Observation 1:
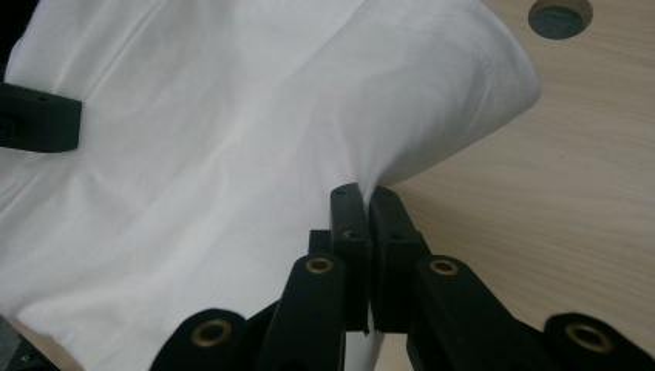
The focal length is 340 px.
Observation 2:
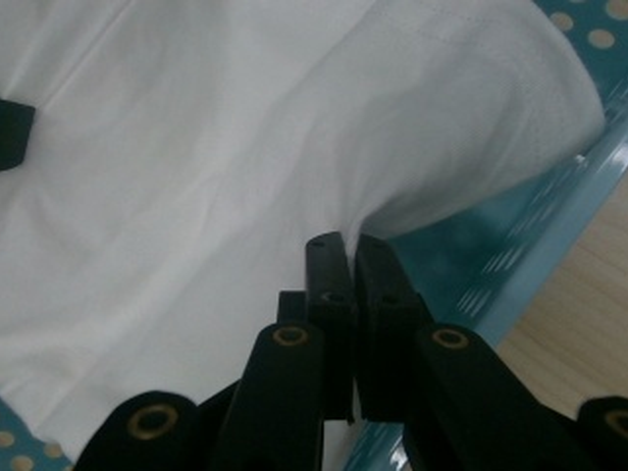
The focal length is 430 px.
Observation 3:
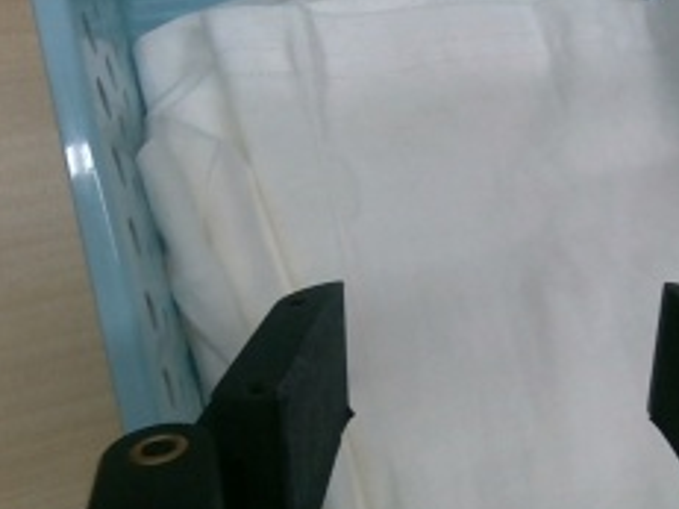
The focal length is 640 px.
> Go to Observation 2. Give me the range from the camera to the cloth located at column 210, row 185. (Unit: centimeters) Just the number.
15.0
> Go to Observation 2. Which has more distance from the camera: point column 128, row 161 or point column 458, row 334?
point column 128, row 161
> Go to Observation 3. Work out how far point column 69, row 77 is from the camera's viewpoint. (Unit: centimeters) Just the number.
13.0
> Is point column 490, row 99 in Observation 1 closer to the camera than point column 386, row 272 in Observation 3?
yes
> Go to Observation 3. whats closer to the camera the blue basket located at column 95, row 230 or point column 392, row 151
blue basket located at column 95, row 230
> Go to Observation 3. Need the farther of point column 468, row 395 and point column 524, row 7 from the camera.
point column 524, row 7
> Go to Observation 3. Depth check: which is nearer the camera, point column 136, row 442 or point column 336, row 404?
point column 136, row 442
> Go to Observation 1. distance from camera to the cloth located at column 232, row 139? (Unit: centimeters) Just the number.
15.5
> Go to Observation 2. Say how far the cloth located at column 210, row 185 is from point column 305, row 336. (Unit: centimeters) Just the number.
9.4
